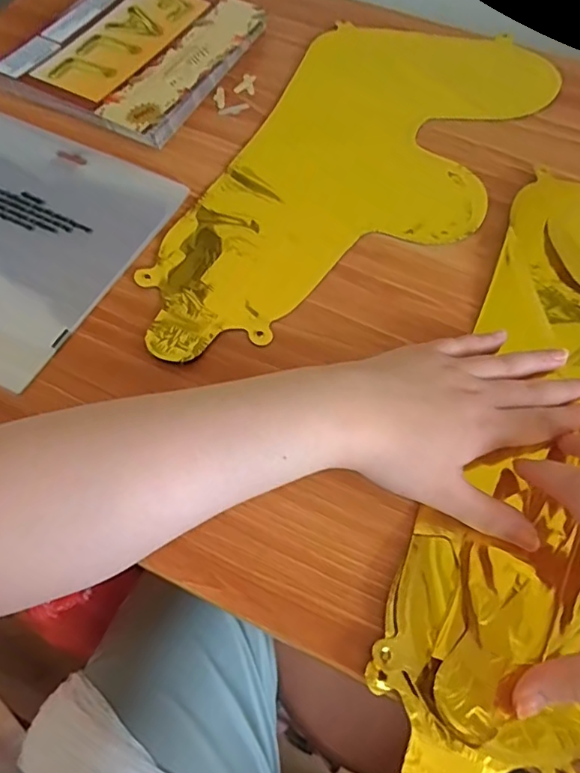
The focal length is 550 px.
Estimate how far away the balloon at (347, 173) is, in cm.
42.2
